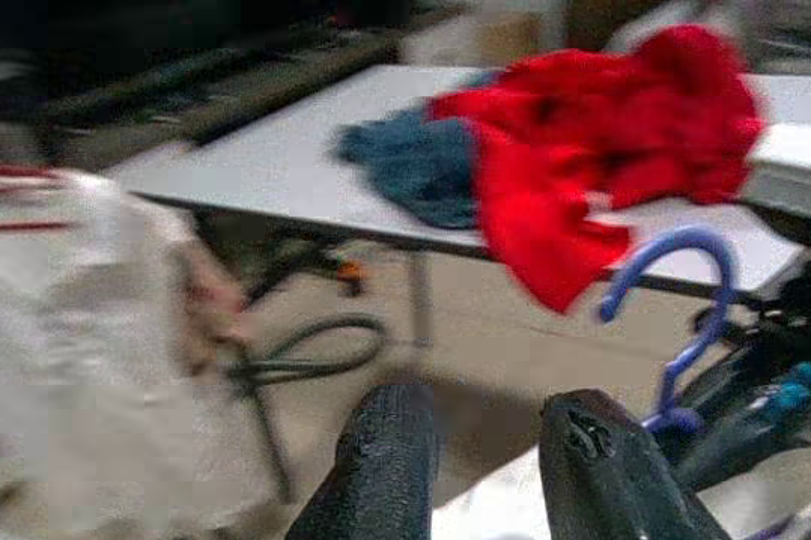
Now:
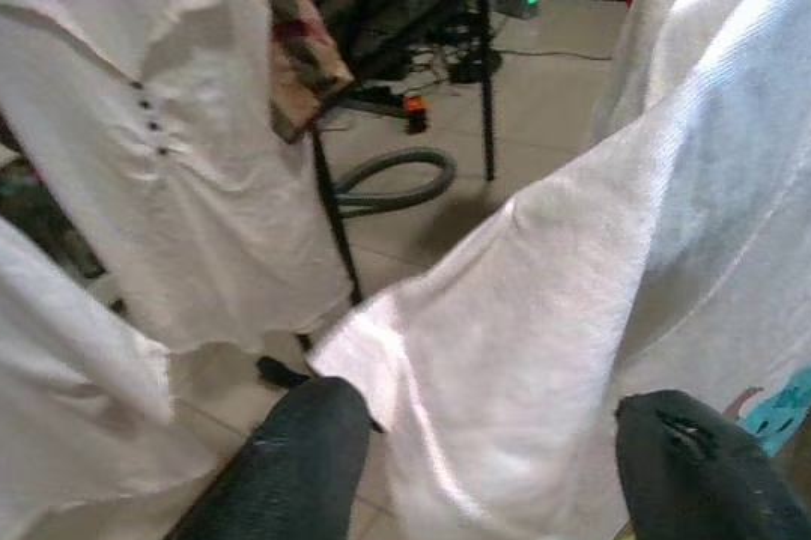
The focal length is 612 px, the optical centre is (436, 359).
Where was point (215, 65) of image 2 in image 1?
[125, 297]
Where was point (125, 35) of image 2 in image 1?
[33, 274]
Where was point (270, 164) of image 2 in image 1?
[178, 379]
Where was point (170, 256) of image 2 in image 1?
[69, 465]
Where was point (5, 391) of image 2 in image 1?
out of view
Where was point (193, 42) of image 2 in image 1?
[102, 279]
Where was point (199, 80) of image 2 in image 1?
[107, 309]
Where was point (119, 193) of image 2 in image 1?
[17, 410]
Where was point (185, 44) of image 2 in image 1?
[94, 281]
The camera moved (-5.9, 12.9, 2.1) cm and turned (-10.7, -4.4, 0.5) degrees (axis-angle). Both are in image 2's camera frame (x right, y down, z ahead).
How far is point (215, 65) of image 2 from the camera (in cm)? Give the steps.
Same point in image 1: (125, 297)
Lens distortion: small
Corrected for the turn = (125, 297) rotated by (10.7, 4.4, -0.5) degrees = (171, 185)
Parallax in y = 185 - 65 = 120 px
Pixels from centre = 185 - 359 = -174 px
Depth = (focal length * move down - pixels from centre * move ahead) / parallax = (612 * 12.9 - (-174) * 2.1) / 120 = (7894.8 - (-365.4)) / 120 = 8260.2 / 120 = 68.8 cm
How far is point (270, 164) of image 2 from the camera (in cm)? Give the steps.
Same point in image 1: (178, 379)
Lens distortion: small
Corrected for the turn = (178, 379) rotated by (10.7, 4.4, -0.5) degrees = (229, 267)
Parallax in y = 267 - 164 = 103 px
Pixels from centre = 267 - 359 = -92 px
Depth = (focal length * move down - pixels from centre * move ahead) / parallax = (612 * 12.9 - (-92) * 2.1) / 103 = (7894.8 - (-193.2)) / 103 = 8088 / 103 = 78.5 cm
